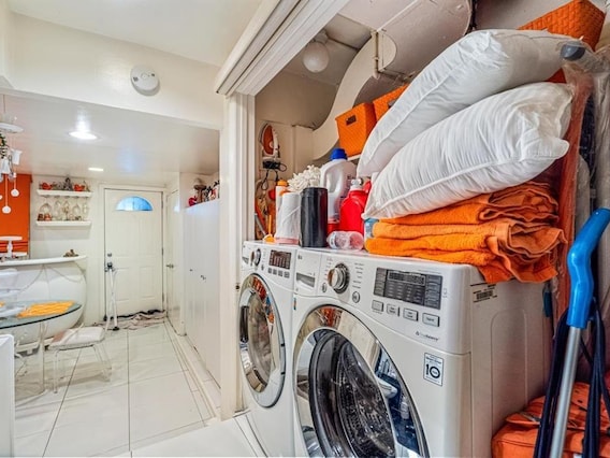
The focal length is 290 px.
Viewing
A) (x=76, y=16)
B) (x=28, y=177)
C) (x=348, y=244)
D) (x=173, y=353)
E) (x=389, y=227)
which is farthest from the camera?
(x=28, y=177)

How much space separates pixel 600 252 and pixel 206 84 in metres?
1.93

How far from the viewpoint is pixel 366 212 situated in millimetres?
880

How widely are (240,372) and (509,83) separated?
1.88 metres

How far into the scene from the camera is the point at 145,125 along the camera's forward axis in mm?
2081

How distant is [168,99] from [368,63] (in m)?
1.11

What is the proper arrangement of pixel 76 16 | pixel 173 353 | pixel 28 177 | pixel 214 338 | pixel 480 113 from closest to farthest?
pixel 480 113, pixel 76 16, pixel 214 338, pixel 173 353, pixel 28 177

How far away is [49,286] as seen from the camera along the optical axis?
381 cm

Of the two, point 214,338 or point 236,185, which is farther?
point 214,338

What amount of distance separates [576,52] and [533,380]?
0.70m

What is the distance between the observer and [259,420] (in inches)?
52.4

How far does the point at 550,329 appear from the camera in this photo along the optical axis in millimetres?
687

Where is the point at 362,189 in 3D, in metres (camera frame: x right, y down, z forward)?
(0.24, -0.16, 1.19)

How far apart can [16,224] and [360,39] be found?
4738mm

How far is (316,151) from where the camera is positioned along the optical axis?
6.65 ft

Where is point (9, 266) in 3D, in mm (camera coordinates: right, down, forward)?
(-3414, 429, 3546)

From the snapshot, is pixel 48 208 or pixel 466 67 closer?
pixel 466 67

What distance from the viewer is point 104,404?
2439 millimetres

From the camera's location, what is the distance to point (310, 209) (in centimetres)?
113

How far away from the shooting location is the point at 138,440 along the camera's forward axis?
2.01m

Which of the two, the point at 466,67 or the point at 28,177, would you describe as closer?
the point at 466,67

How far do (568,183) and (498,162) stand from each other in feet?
0.75

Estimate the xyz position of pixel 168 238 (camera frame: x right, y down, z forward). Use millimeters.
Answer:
(-2247, 151, 4934)
